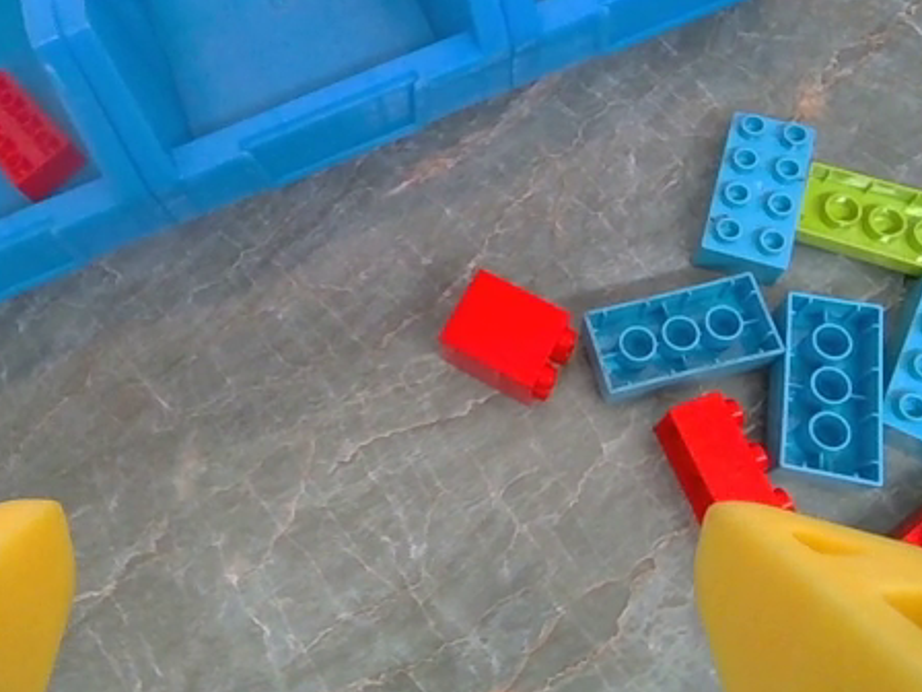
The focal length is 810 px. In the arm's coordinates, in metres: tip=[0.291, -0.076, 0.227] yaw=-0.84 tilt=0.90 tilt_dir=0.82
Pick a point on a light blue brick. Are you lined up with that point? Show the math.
Light blue brick: pixel (826, 379)
Going straight down, the gripper lands at: (456, 594)
Offset right in the picture ≈ 0.134 m
Offset up in the picture ≈ 0.067 m
Picture right, in the arm's axes = (cos(yaw), sin(yaw)) = (cos(-0.84), sin(-0.84)) = (0.667, -0.745)
Picture up, in the arm's axes = (-sin(yaw), cos(yaw)) = (0.745, 0.667)
Move = offset right * picture right + offset up * picture up = 0.134 * (0.667, -0.745) + 0.067 * (0.745, 0.667) = (0.139, -0.055) m
Target = tip + move = (0.291, -0.076) + (0.139, -0.055) = (0.430, -0.131) m
Distance to move = sqrt(0.139^2 + (-0.055)^2) = 0.149 m
Lined up (within 0.02 m)? 0.149 >= 0.02, so no
